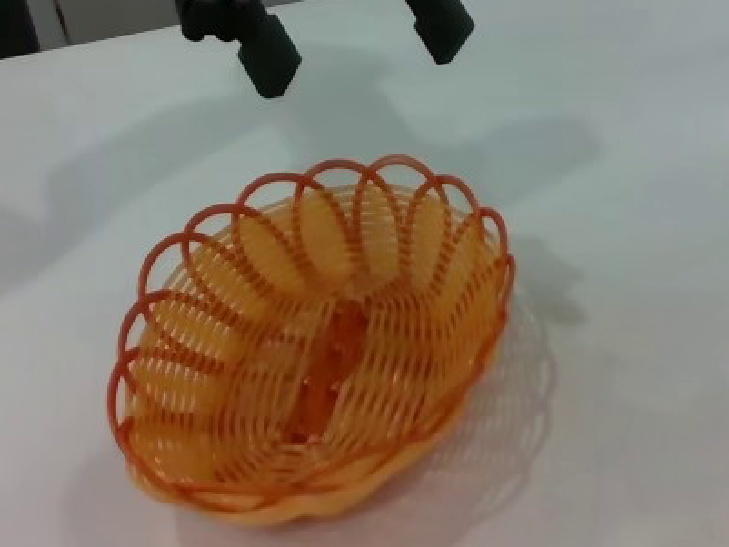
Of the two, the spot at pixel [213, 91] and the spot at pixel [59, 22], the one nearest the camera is the spot at pixel [213, 91].
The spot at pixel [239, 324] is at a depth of 45 centimeters.
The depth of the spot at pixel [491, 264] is 44 centimeters.
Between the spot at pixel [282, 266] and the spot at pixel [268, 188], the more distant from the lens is the spot at pixel [268, 188].
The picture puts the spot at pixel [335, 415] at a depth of 42 centimeters.
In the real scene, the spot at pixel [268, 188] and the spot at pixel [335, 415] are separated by 18 centimeters, point to point.
